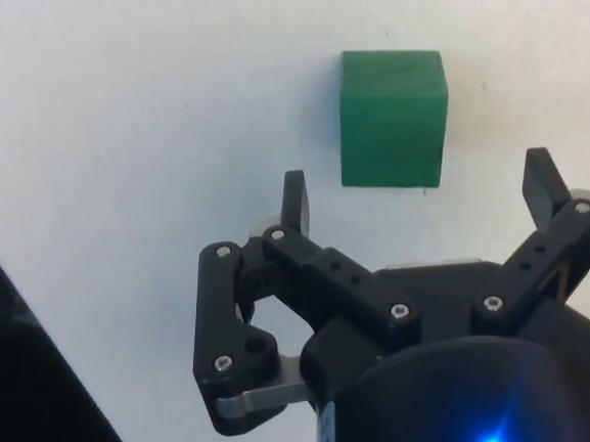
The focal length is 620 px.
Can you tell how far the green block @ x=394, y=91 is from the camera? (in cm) About 27.5 cm.
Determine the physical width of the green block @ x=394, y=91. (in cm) About 4.6 cm.
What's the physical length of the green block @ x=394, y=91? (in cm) About 6.9 cm.
